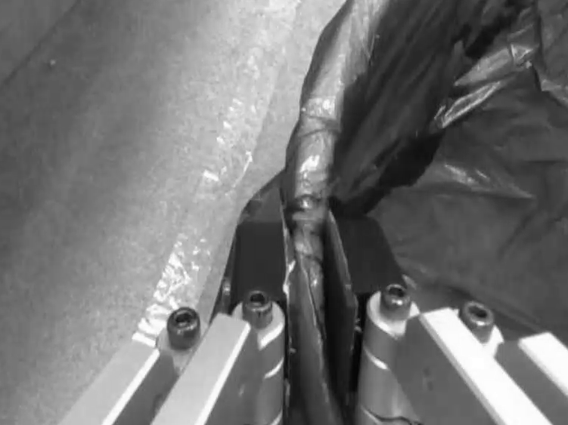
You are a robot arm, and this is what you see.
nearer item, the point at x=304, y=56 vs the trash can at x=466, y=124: The trash can at x=466, y=124
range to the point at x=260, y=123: 15.9 in
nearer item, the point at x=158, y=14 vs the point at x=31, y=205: The point at x=31, y=205
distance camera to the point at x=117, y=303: 11.6 in
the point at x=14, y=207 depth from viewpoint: 11.5 in
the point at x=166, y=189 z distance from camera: 13.4 in
